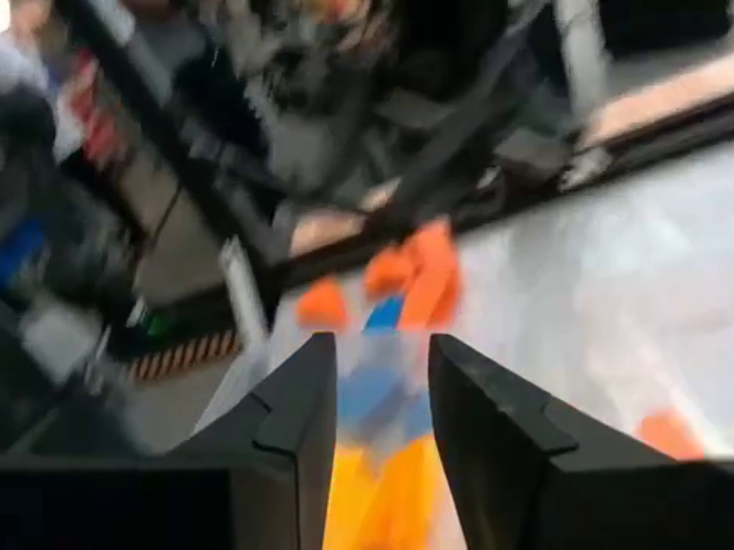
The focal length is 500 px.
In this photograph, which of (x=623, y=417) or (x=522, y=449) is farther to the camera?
(x=623, y=417)

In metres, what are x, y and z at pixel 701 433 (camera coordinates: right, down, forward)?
(0.231, 0.110, 0.357)

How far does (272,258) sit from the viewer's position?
26.13 inches

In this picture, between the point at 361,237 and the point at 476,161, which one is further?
the point at 361,237

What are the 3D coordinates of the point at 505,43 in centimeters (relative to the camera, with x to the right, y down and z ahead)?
(7.1, -12.0, 26.0)

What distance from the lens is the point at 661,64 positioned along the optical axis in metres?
2.354

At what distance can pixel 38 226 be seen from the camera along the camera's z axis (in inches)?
24.91

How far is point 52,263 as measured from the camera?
25.44 inches

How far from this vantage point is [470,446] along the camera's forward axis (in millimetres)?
81

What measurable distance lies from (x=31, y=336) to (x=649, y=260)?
3.838 feet

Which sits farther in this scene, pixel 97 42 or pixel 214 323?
pixel 214 323

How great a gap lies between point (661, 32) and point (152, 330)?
8.699 feet

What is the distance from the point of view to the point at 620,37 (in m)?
2.451

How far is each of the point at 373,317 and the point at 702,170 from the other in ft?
1.269

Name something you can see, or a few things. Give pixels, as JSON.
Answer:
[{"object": "black-and-orange striped strip", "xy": [178, 364]}]

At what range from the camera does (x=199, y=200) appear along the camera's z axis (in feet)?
1.886

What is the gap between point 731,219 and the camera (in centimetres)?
48.7

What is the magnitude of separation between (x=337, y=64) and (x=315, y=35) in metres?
0.024
